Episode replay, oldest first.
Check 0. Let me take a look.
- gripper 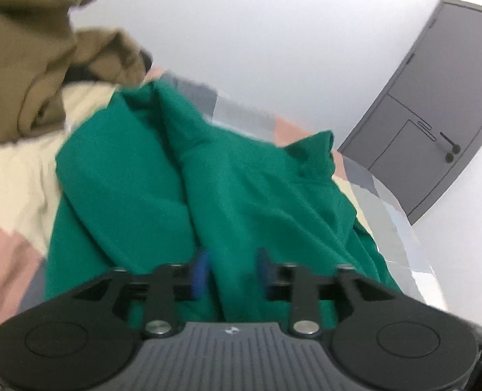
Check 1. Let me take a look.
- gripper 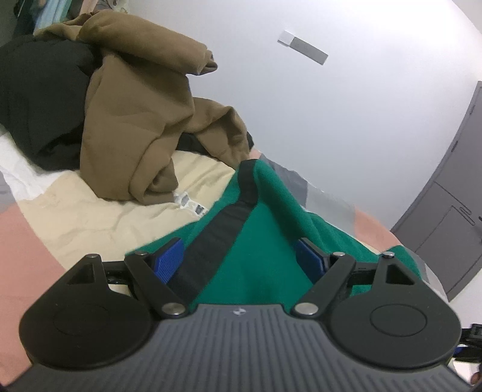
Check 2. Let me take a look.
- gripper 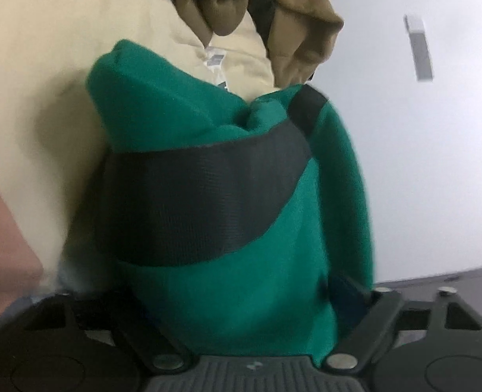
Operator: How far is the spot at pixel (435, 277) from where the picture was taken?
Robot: ~153.8 centimeters
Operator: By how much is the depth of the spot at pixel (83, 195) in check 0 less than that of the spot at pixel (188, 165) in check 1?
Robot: 26.5 centimeters
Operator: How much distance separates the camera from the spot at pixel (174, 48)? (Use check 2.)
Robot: ~18.4 centimeters
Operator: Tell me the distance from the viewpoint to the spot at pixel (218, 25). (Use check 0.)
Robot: ~115.1 centimeters
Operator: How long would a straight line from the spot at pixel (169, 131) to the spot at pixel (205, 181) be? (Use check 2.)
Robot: ~1.8 centimeters
